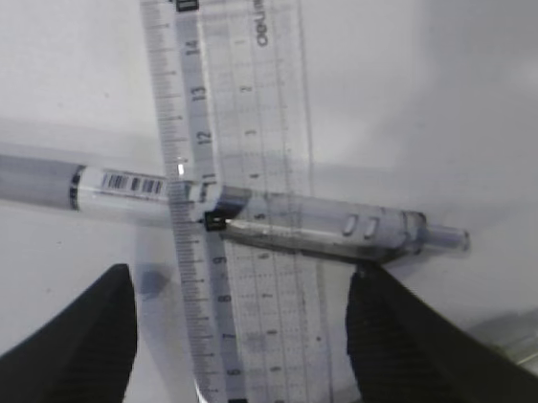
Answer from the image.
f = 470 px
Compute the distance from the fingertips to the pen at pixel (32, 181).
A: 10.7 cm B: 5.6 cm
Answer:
B: 5.6 cm
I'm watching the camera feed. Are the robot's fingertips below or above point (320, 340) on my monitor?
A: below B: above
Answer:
B: above
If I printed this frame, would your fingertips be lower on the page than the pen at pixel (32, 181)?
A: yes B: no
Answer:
A: yes
